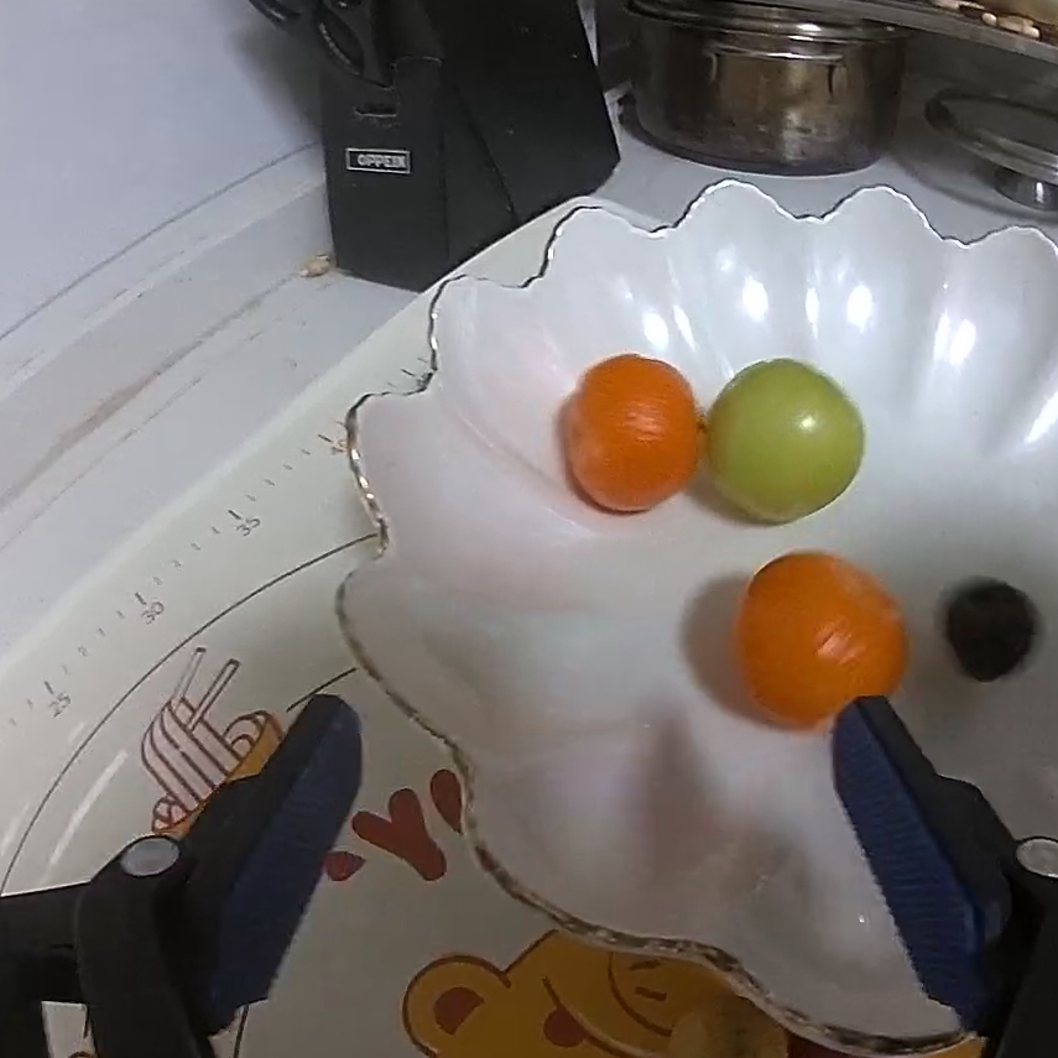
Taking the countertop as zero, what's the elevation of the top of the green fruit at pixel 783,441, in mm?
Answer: roughly 53 mm
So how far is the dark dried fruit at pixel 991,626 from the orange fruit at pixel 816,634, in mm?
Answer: roughly 74 mm
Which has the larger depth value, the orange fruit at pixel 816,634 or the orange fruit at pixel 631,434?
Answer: the orange fruit at pixel 631,434
